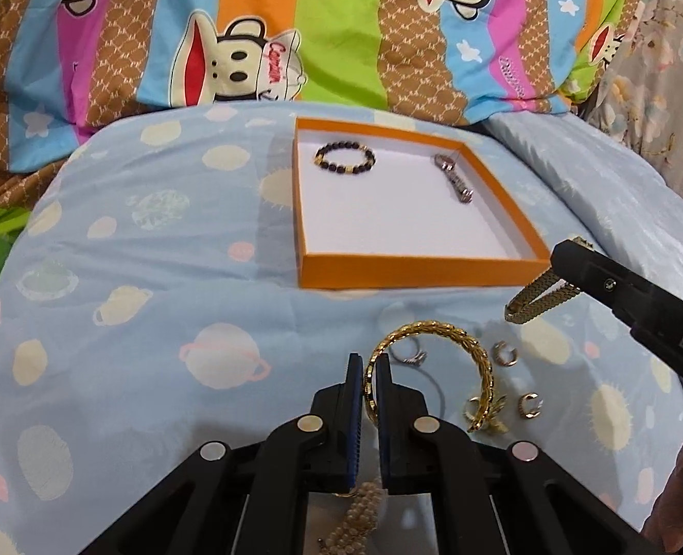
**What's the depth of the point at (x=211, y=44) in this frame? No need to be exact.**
34 centimeters

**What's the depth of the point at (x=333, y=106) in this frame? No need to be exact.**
40 centimeters

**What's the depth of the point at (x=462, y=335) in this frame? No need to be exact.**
14 centimeters

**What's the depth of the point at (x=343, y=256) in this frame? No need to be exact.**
18 centimeters

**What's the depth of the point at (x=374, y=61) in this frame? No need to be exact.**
45 centimeters

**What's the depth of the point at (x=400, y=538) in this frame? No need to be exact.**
11 centimeters

